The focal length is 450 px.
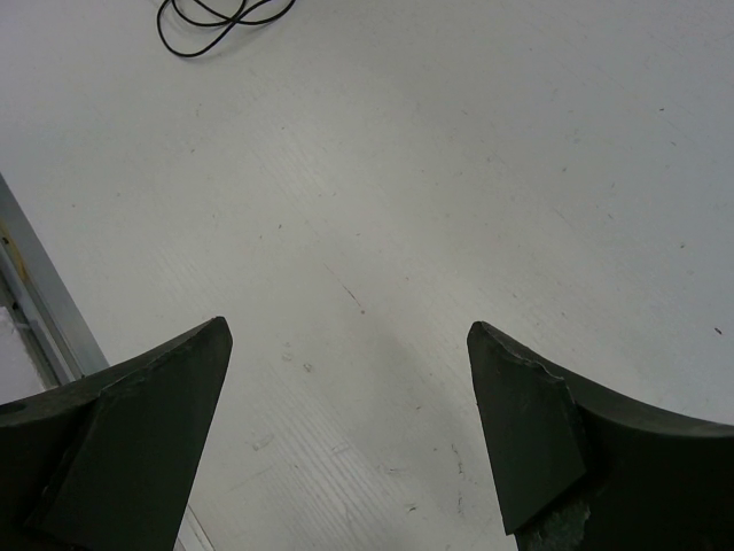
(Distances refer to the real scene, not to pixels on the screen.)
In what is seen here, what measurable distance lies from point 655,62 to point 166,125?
357 mm

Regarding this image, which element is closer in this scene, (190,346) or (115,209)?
(190,346)

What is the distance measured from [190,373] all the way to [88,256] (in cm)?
26.8

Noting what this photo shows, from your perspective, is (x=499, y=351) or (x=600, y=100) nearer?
(x=499, y=351)

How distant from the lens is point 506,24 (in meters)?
0.33

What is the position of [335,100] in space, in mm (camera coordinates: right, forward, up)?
(-24, 332, 135)

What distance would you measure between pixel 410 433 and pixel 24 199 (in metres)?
0.35

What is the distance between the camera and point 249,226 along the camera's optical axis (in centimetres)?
31.4

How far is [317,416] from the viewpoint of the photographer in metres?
0.27

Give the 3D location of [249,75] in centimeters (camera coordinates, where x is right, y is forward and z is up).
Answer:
(-9.3, 35.2, 16.3)

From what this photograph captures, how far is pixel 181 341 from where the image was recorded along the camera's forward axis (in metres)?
0.12

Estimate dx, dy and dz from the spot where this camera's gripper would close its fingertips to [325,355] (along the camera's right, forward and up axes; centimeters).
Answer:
(-2.0, 13.0, -2.9)

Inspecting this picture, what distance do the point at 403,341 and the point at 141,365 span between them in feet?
0.62

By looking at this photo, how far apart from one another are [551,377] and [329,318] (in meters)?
0.20

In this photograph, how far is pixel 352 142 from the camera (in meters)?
0.32

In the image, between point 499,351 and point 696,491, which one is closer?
point 696,491

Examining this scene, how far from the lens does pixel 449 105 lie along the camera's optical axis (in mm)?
316

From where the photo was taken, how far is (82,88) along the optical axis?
377 millimetres

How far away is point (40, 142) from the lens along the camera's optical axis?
368 mm

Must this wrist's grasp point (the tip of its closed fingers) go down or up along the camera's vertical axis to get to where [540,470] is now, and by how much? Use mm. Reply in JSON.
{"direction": "down", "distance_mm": 23}

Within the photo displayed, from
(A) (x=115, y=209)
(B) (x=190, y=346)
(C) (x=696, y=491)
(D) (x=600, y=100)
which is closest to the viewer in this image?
(C) (x=696, y=491)

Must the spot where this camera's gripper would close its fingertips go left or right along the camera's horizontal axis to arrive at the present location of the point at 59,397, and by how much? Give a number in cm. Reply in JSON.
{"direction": "left", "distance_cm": 5.1}

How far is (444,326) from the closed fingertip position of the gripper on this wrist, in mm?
135

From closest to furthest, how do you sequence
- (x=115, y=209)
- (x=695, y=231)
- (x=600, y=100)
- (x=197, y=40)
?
(x=695, y=231) < (x=600, y=100) < (x=115, y=209) < (x=197, y=40)

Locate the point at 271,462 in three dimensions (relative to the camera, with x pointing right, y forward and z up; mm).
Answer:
(-57, 267, -107)

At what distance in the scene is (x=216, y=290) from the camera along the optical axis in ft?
1.00

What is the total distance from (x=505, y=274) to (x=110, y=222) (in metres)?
0.29
